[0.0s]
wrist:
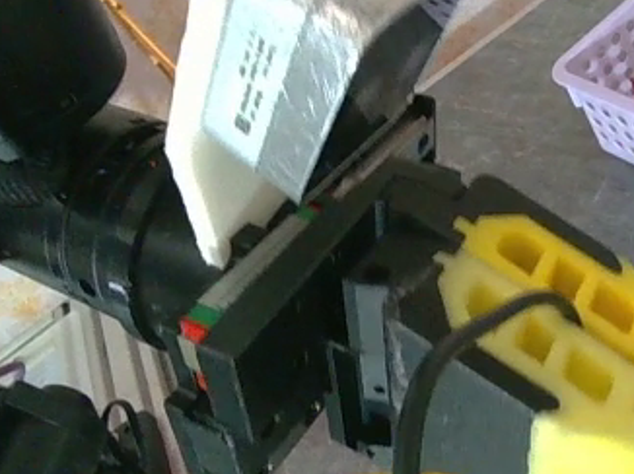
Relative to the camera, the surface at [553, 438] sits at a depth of 14 centimeters.
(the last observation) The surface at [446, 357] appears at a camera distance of 13 centimeters.
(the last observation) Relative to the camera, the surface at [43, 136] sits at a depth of 19 centimeters.
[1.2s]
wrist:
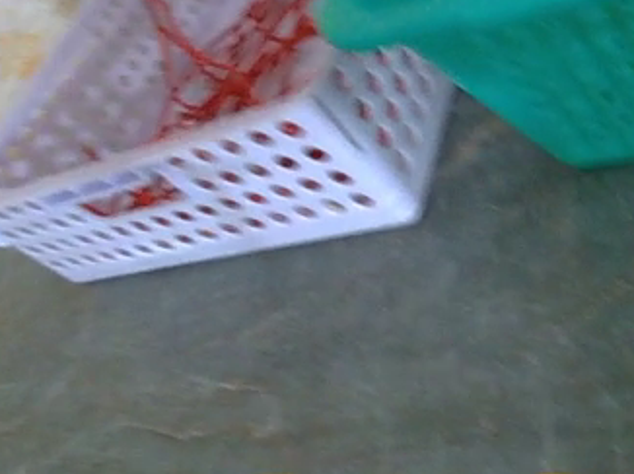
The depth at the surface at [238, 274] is 36 centimeters.
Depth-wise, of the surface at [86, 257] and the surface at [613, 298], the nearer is the surface at [613, 298].
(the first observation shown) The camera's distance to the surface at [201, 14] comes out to 13 centimeters.
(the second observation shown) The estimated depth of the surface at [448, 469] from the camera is 23 centimeters.
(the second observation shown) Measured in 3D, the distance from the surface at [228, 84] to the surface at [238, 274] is 16 centimeters.
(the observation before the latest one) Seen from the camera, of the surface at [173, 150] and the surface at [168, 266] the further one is the surface at [168, 266].
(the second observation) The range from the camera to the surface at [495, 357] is 25 centimeters.
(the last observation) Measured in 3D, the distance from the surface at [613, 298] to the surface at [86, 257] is 28 centimeters.
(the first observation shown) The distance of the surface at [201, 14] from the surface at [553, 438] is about 10 centimeters.
